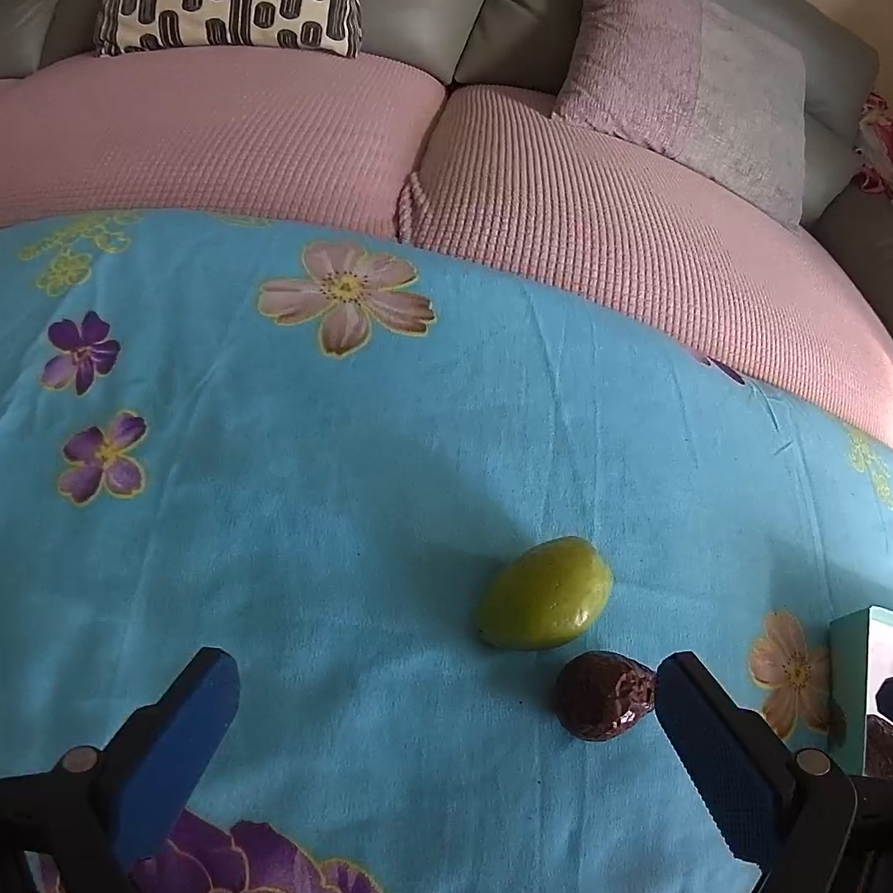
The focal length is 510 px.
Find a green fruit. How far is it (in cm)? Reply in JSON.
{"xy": [552, 591], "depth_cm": 17.0}
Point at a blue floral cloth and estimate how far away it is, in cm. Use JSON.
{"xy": [126, 442], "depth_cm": 17.4}
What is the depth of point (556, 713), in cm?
17.2
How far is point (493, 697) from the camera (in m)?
0.175
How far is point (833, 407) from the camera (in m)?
0.369
